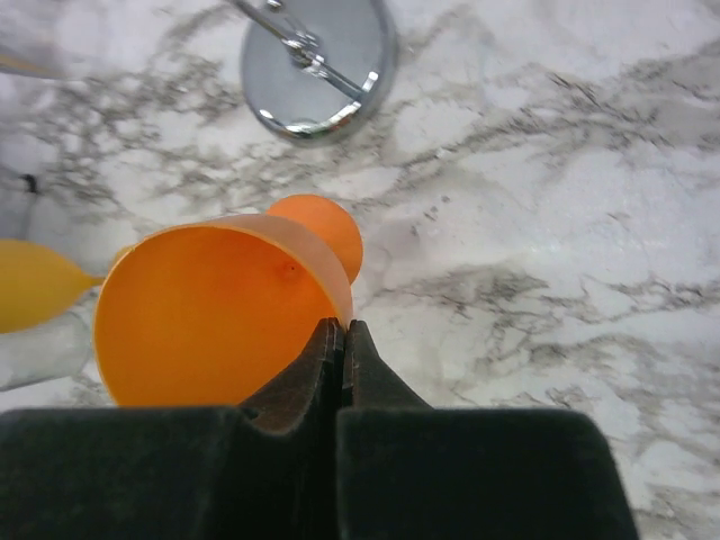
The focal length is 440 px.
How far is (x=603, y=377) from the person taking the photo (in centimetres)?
31.4

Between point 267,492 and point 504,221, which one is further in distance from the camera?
point 504,221

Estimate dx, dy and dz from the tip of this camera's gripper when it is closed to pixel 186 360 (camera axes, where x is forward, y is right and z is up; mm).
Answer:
(16, -61, -13)

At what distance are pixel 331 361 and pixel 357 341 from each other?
16mm

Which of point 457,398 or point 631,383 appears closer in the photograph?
point 631,383

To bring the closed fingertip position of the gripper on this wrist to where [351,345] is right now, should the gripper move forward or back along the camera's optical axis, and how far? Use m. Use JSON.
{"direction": "back", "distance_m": 0.034}

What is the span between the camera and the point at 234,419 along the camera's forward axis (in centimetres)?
3.8

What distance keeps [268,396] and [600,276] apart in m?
0.30

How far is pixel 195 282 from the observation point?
0.561ft

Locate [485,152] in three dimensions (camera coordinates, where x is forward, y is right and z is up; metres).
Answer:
(0.340, 0.094, 0.093)

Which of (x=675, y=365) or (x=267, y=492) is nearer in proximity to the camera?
(x=267, y=492)

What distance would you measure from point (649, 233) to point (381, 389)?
11.55 inches

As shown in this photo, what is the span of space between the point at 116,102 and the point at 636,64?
0.50 metres

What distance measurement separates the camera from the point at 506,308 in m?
0.34

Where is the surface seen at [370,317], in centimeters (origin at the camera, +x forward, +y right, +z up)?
(37.9, 0.6, -3.8)

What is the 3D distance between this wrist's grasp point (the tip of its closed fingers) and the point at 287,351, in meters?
0.05

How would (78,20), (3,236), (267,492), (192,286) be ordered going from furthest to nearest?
(3,236)
(78,20)
(192,286)
(267,492)

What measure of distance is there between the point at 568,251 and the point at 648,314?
6.8 cm

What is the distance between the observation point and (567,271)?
1.052 feet

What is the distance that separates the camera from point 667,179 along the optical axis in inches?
11.66

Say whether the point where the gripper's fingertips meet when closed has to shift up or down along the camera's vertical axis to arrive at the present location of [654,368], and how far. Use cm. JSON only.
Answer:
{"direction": "down", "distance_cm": 4.6}

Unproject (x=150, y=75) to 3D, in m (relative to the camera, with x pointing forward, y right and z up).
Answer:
(0.464, -0.227, 0.210)

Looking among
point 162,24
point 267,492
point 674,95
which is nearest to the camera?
point 267,492

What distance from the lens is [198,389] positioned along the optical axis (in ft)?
0.54

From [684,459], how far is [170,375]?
33.2cm

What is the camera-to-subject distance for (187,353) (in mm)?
167

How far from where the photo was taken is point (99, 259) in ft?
1.64
